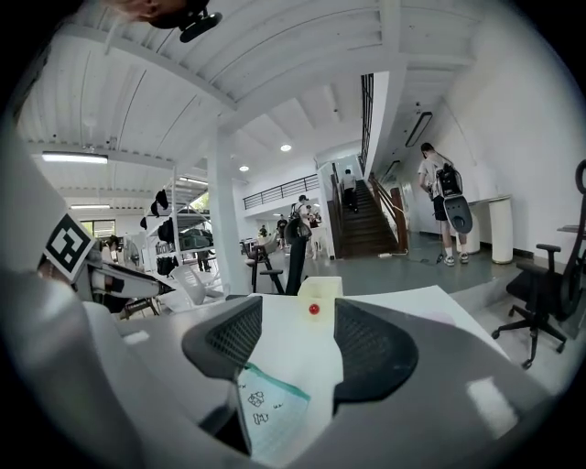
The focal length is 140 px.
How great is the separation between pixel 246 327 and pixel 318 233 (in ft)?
11.449

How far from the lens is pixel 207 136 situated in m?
1.671

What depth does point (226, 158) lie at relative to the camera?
164.8 cm

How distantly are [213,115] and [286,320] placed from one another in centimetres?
255.5

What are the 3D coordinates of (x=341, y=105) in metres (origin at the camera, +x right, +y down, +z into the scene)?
(1.318, -3.540, 2.978)

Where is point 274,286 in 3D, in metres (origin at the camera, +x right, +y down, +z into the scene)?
(-0.328, 0.861, 2.045)

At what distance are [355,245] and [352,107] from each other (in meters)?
3.939

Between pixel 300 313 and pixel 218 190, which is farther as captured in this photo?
pixel 218 190

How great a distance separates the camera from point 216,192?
4.910 feet

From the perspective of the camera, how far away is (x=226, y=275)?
149.3cm

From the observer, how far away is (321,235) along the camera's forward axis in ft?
11.482

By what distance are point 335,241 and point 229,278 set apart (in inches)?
88.01

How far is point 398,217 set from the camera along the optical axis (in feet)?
7.712

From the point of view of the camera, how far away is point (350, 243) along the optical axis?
10.577 feet

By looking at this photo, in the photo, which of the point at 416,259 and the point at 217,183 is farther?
the point at 416,259

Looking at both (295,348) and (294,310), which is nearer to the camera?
(295,348)

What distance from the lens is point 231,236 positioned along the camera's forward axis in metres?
1.596

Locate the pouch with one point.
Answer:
(275, 412)
